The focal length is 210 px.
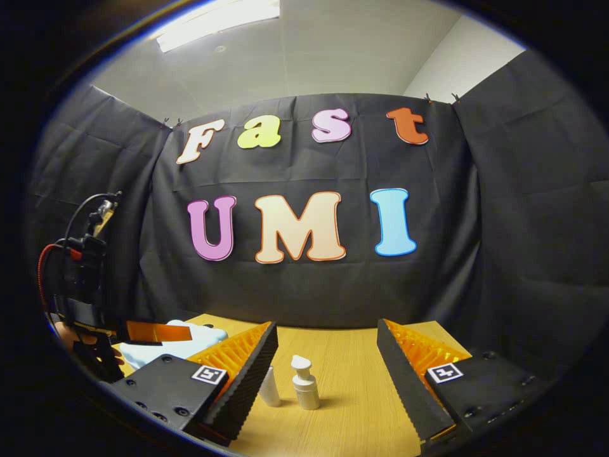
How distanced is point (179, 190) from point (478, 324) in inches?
67.21

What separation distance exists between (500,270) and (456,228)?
306 millimetres

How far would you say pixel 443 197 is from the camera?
0.74m

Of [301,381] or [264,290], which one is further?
[264,290]

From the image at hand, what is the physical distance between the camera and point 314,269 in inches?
30.60

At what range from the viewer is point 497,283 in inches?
21.23

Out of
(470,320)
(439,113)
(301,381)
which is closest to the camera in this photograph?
(301,381)

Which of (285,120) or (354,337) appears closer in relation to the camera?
(354,337)

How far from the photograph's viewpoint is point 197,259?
873mm

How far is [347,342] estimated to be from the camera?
0.63 metres

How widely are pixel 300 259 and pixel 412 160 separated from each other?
0.73 m

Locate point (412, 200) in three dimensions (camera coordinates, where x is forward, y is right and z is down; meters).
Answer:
(0.775, 0.456, -0.141)

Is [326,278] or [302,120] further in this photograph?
[302,120]

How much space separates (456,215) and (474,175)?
295 millimetres

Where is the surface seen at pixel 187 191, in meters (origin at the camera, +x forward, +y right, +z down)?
(0.964, -0.638, -0.227)

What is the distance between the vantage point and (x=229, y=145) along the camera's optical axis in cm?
104.1

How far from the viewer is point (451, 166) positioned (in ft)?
2.52

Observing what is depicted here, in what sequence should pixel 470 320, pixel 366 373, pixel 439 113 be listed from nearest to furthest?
1. pixel 366 373
2. pixel 470 320
3. pixel 439 113

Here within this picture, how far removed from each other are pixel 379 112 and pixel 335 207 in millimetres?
768

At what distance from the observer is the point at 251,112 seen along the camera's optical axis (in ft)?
3.75

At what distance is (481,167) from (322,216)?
85.7 cm

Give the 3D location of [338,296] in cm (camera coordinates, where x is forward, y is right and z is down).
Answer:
(75.1, 12.8, 30.3)

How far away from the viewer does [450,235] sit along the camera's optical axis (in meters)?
0.71
